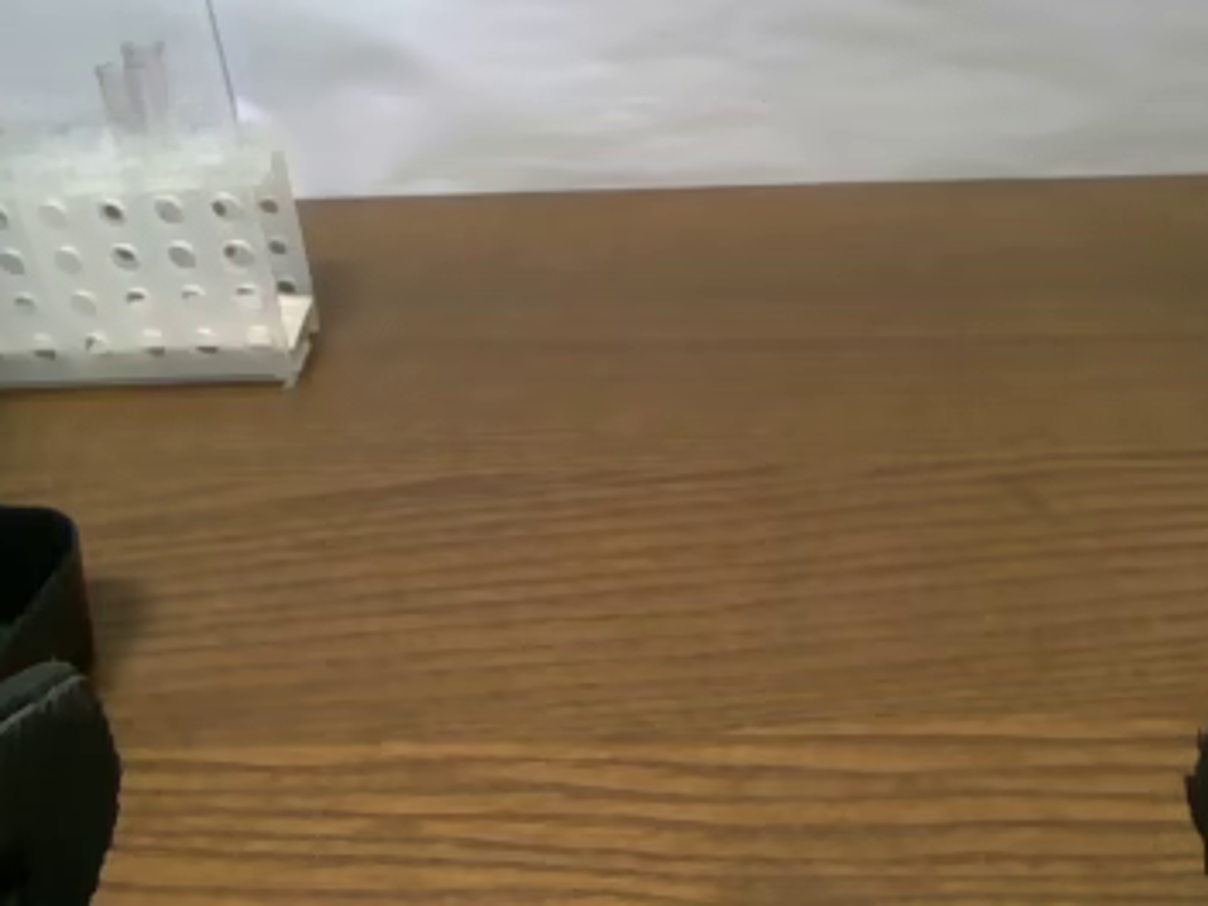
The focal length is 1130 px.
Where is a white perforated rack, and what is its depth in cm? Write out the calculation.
Position in the image: (80, 252)
Endpoints: (42, 131), (53, 385)
Size in pixels = sqrt((53 - 42)**2 + (385 - 131)**2) = 254 px
Actual size ~ 10.3 cm
Distance = focal length * actual size / size in pixels = 1130 * 10.3 / 254 = 45.8 cm
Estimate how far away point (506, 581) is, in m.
0.359
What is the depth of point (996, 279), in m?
0.525
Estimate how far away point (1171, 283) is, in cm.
51.7
